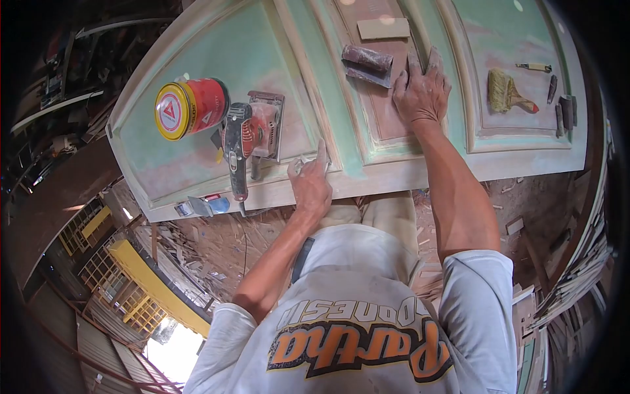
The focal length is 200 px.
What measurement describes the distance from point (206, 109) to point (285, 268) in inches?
16.40

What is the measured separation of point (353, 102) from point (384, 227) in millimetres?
356

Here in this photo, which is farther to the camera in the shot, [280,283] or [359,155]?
[359,155]

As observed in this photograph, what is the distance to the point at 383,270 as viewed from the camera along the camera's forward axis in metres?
0.465

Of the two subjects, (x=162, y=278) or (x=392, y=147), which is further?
(x=162, y=278)

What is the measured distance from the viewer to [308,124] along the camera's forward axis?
473mm

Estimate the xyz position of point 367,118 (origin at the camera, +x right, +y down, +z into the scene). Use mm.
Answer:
(128, -203, 430)

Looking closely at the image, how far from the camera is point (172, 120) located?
1.194 ft

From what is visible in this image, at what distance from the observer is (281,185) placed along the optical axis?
1.922 feet

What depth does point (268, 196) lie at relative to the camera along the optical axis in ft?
2.051

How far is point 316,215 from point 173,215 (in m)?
0.826

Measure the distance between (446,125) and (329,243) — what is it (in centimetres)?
41.9

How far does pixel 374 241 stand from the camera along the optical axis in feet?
1.694

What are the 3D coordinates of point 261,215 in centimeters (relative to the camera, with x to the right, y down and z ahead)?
(-45.6, 9.6, 177.6)

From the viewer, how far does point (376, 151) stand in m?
0.466

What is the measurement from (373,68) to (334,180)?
0.998 feet

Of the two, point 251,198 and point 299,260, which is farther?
point 251,198

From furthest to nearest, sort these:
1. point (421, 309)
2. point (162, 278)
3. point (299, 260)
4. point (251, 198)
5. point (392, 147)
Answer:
point (162, 278) → point (251, 198) → point (299, 260) → point (392, 147) → point (421, 309)

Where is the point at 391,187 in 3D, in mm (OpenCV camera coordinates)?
(207, -45, 497)

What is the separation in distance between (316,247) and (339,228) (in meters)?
0.085

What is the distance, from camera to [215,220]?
2049 mm

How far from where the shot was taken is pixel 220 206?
2.320 ft

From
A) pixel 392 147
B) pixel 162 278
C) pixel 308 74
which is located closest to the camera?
pixel 308 74
